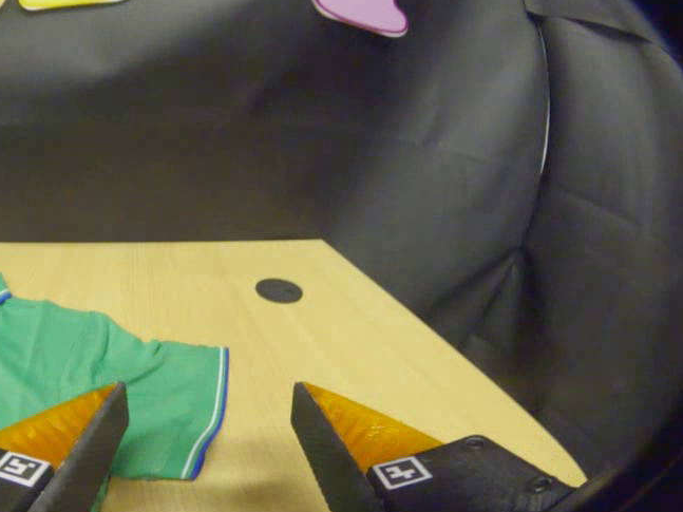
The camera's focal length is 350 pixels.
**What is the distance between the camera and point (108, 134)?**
Around 288 millimeters

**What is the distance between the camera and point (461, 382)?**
Around 304 millimeters

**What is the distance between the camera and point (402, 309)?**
Around 407 millimeters

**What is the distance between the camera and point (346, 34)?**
Around 358 millimeters

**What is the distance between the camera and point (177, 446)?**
Around 149 millimeters

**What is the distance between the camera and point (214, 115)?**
Around 341 millimeters

